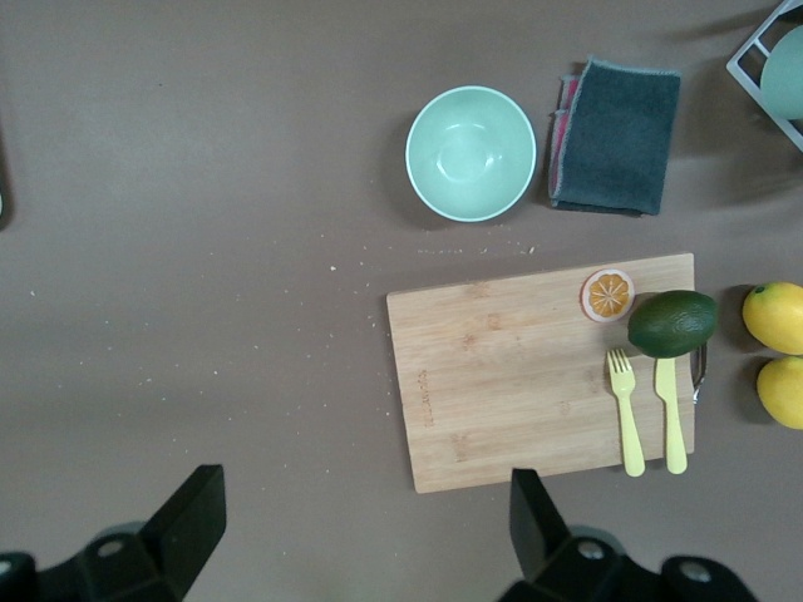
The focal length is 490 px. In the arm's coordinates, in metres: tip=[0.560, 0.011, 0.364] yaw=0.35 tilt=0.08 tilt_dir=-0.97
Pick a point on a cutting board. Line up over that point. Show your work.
Cutting board: pixel (506, 388)
Going straight down, the gripper lands at: (384, 294)
Offset right in the image: about 0.132 m
Offset up in the image: about -0.105 m
Image right, in the arm's axes = (cos(yaw), sin(yaw)) = (cos(0.35), sin(0.35)) = (0.939, 0.343)
Image up, in the arm's axes = (-sin(yaw), cos(yaw)) = (-0.343, 0.939)
Move = offset right * image right + offset up * image up = 0.132 * (0.939, 0.343) + (-0.105) * (-0.343, 0.939) = (0.160, -0.053) m
Target = tip + move = (0.560, 0.011) + (0.160, -0.053) = (0.720, -0.042) m
Distance to move = sqrt(0.160^2 + (-0.053)^2) = 0.169 m
Lined up already (within 0.02 m)? 0.169 >= 0.02, so no
